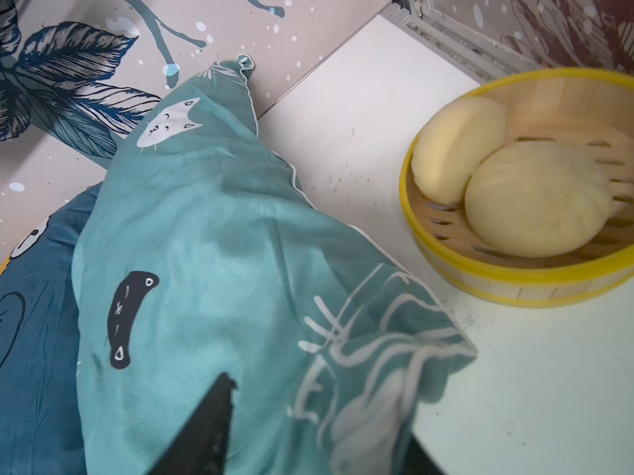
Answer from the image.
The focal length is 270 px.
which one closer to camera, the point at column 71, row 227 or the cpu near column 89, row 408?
I don't see the cpu anywhere in the frame.

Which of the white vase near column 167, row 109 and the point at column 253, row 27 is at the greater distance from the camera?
No white vase in view, so I can't say.

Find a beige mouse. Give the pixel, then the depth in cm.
I'd need a view that shows the beige mouse, and this one doesn't.

Camera distance of the bamboo steamer near column 533, row 280 (cm)? Round it.
Depth: 18 centimetres.

